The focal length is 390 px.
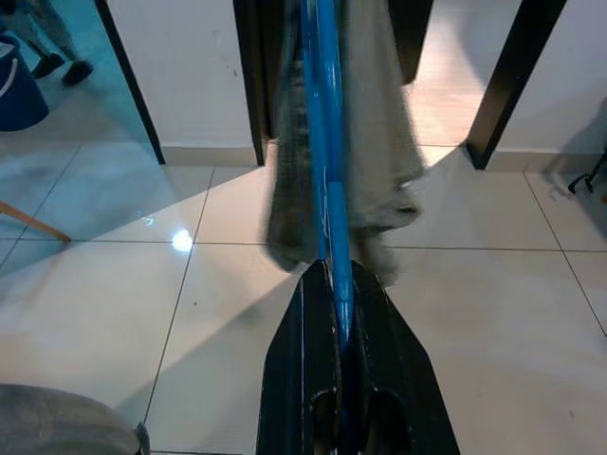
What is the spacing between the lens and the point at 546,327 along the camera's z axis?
3.002 ft

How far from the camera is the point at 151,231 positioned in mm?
1146

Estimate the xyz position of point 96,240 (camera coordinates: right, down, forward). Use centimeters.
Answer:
(-61.5, 5.4, 113.6)

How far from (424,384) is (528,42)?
1.18 meters

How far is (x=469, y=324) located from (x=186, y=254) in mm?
770

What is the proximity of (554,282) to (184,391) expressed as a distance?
95.3cm

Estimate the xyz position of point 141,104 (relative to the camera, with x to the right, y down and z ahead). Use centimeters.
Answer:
(-48.3, -35.2, 114.5)

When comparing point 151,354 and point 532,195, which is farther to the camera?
point 532,195

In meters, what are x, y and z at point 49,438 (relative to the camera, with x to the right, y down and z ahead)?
(-0.253, 0.216, 0.383)

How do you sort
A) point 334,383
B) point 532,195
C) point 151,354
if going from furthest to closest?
point 532,195
point 151,354
point 334,383

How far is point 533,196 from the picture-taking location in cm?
115.7

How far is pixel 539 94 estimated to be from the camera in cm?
105.0

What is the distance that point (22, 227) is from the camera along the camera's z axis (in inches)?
46.60

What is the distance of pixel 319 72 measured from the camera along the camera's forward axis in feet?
0.40

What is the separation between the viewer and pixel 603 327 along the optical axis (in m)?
0.91

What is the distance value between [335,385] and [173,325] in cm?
99.8

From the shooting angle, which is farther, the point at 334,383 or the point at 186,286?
the point at 186,286

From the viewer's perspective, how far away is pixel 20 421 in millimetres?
356

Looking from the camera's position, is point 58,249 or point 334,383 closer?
point 334,383

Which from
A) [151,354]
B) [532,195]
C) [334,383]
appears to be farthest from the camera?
[532,195]

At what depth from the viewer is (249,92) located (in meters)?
1.10

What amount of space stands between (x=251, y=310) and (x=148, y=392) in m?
0.30
